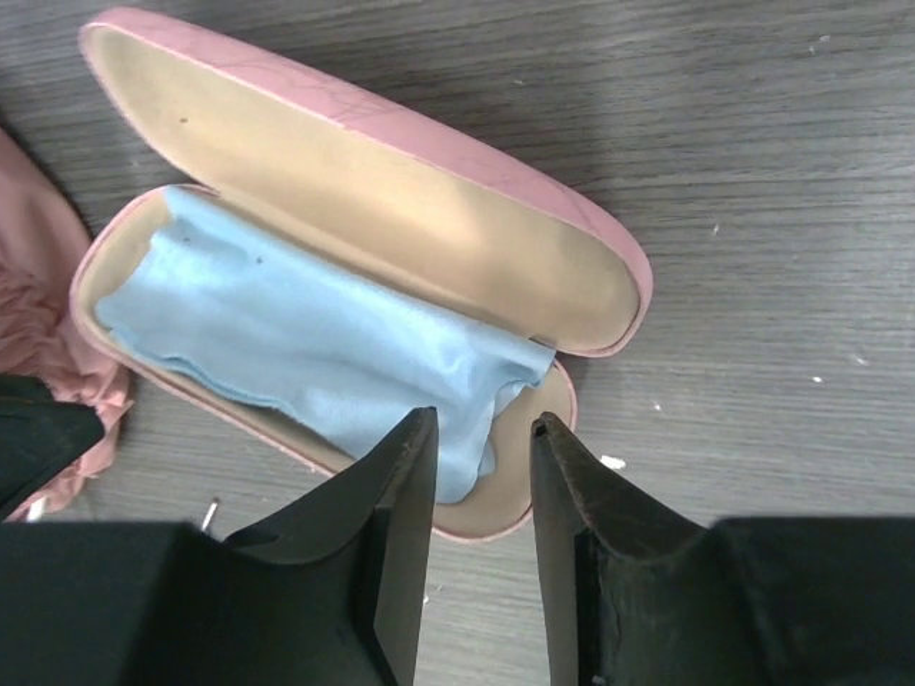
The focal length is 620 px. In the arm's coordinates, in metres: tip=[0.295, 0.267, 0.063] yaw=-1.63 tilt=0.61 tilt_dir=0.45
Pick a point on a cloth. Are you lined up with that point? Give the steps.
Cloth: pixel (292, 343)
Spot straight below the gripper: (517, 376)
Error right in the image ≈ -0.068 m
Error up in the image ≈ 0.006 m
Image right, in the arm's axes = (cos(yaw), sin(yaw)) = (cos(-1.63), sin(-1.63)) = (-0.059, -0.998)
Image up, in the arm's axes = (-sin(yaw), cos(yaw)) = (0.998, -0.059)
Move = error right * image right + error up * image up = -0.068 * (-0.059, -0.998) + 0.006 * (0.998, -0.059) = (0.010, 0.068) m
New position = tip + move = (0.295, 0.267) + (0.010, 0.068) = (0.305, 0.335) m
Distance to move = sqrt(0.010^2 + 0.068^2) = 0.069 m
Lined up (within 0.02 m)? 0.069 >= 0.02, so no
